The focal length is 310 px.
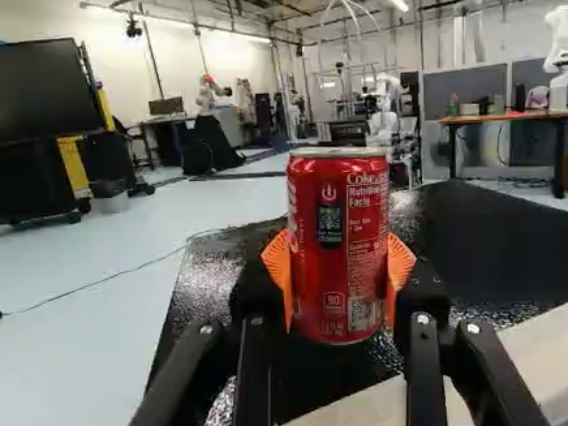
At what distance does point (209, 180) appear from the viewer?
523.4 cm

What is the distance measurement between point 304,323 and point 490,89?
347.9 centimetres

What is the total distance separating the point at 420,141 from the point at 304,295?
3.559 meters

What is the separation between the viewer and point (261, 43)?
793.5 cm

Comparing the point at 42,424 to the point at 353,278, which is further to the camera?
the point at 42,424

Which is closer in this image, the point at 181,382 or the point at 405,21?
the point at 181,382

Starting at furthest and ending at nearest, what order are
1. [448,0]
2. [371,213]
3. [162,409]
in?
[448,0] → [371,213] → [162,409]

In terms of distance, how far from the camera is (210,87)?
5.788m

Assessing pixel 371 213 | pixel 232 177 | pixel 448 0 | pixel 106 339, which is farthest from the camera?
pixel 448 0

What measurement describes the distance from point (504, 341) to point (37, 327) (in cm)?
228.4

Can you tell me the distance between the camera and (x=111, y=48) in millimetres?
6151

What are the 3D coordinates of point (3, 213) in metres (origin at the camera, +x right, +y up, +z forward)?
(-2.869, 0.016, 3.793)

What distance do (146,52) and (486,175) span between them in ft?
21.892

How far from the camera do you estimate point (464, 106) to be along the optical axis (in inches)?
109.67

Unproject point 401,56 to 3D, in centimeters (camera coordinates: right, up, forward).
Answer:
(280.3, 375.6, 689.8)

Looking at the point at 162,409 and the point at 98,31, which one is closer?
the point at 162,409

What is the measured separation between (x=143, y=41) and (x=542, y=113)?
701.6cm

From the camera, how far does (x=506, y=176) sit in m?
2.981

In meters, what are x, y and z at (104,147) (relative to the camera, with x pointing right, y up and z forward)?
(-2.186, 0.824, 4.319)

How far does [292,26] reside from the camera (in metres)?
7.951

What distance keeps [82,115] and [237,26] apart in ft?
18.504

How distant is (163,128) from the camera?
23.205 feet

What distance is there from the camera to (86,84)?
3280 mm
